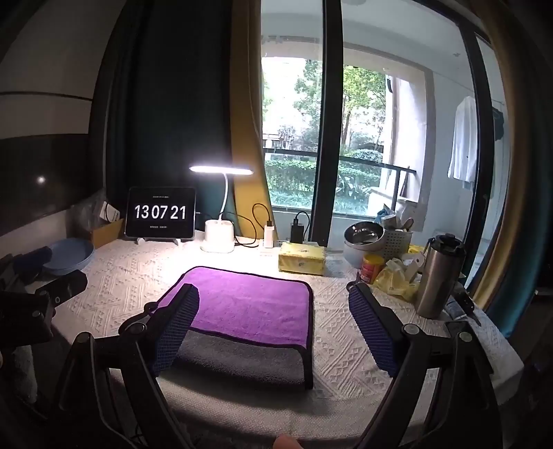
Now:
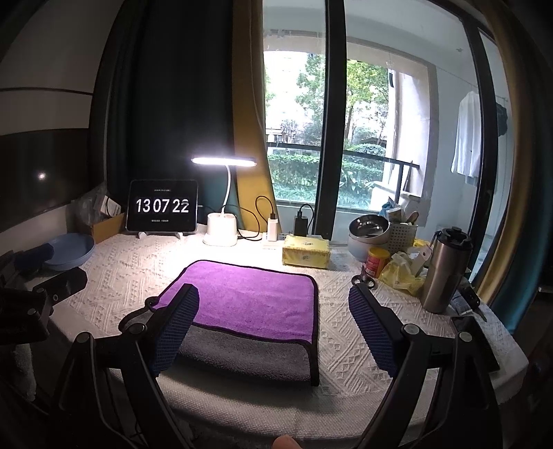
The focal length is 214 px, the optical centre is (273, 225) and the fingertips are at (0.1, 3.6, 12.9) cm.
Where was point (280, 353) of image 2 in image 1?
[276, 358]
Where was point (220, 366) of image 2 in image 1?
[217, 370]
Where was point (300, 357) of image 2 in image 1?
[295, 361]
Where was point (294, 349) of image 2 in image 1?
[289, 353]
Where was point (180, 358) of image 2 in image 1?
[178, 362]
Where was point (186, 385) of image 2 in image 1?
[184, 388]
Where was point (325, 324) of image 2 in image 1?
[320, 330]
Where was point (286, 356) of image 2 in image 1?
[281, 360]
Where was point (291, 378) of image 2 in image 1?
[286, 381]
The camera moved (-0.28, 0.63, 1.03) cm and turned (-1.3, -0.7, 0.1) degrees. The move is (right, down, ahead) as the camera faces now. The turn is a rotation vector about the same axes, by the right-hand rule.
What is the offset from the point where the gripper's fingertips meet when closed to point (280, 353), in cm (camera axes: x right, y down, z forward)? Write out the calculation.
In image 1: (276, 358)
Lens distortion: too large to triangulate
Depth by eye ≈ 26.2 cm
Right of the camera ≈ 1.0 cm
Down from the camera ≈ 18.0 cm
From the fingertips = (right, down, depth) − fingertips = (1.0, 18.0, 26.2) − (0.1, 3.6, 12.9) = (0.9, 14.4, 13.3) cm
Between the fingers? no
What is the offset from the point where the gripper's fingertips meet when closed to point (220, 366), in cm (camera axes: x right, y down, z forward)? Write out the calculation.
In image 1: (217, 370)
Lens distortion: too large to triangulate
Depth by eye ≈ 21.9 cm
Right of the camera ≈ -6.7 cm
Down from the camera ≈ 17.7 cm
From the fingertips = (right, down, depth) − fingertips = (-6.7, 17.7, 21.9) − (0.1, 3.6, 12.9) = (-6.8, 14.1, 9.0) cm
Between the fingers? no
